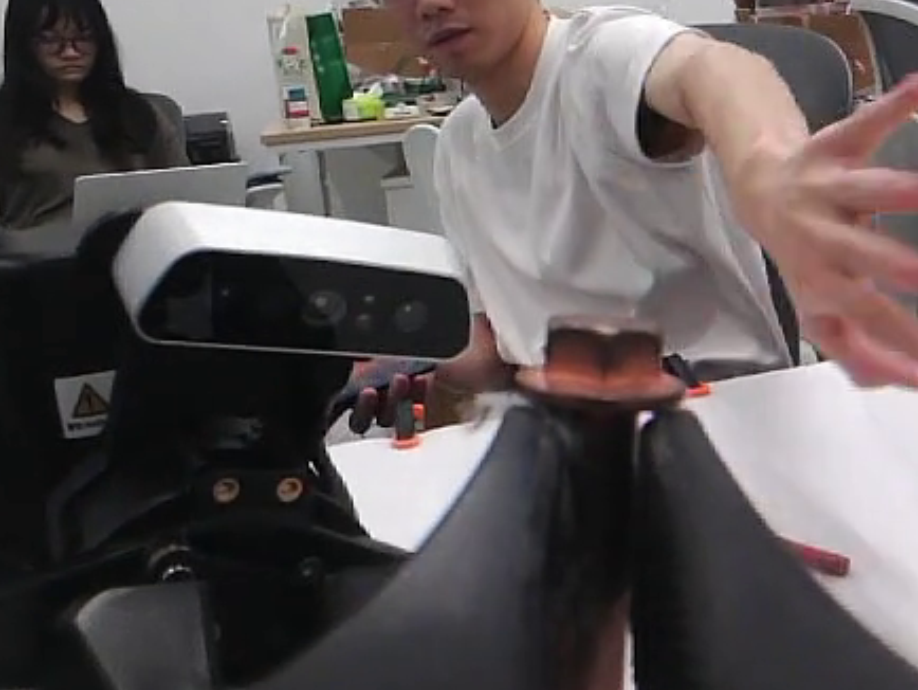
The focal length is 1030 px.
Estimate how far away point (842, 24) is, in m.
2.18
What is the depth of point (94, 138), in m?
2.16
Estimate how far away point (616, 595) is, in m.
0.11
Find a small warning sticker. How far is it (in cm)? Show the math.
Position in the image: (83, 396)
Edge pixels: (83, 376), (91, 435)
Size in pixels = √((91 - 83)² + (435 - 376)²) = 60 px
Physical size ≈ 1.4 cm
Depth = focal length · physical size / size in pixels = 1030 · 1.4 / 60 = 24.0 cm
